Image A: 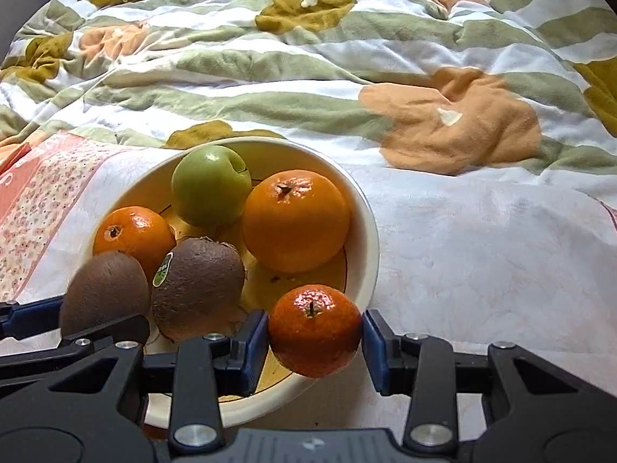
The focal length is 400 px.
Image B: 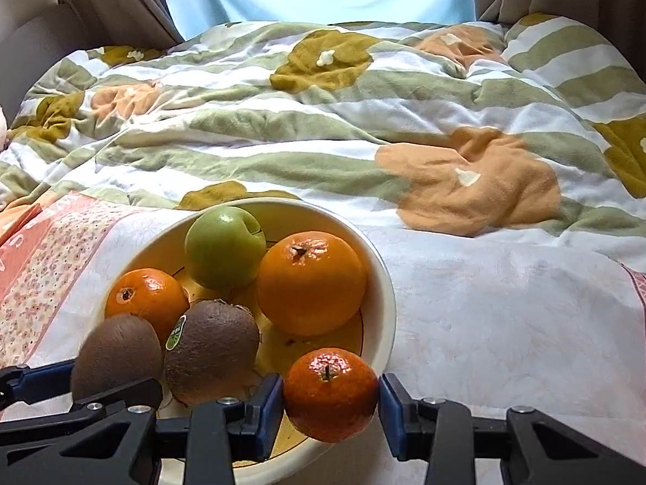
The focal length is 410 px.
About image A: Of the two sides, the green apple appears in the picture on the left.
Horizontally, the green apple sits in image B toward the left.
